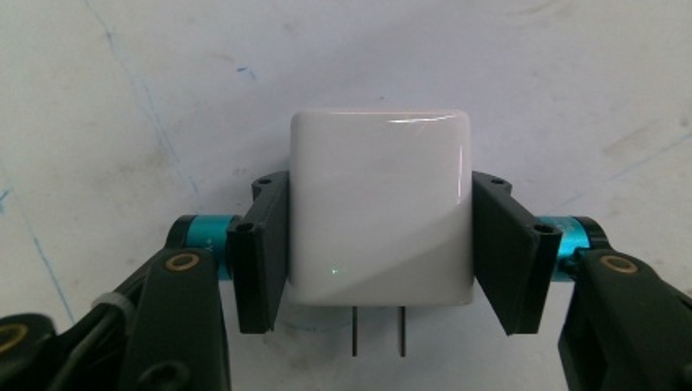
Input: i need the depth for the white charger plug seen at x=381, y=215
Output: 8.3 cm.
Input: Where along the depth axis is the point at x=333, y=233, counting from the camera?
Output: 8.4 cm.
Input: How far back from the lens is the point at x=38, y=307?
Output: 11.7 cm.
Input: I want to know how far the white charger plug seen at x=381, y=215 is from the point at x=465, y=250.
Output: 2.2 cm.
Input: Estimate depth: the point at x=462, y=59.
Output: 12.4 cm.
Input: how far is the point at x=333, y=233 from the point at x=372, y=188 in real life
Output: 1.4 cm.
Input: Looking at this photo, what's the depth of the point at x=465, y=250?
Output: 8.4 cm.
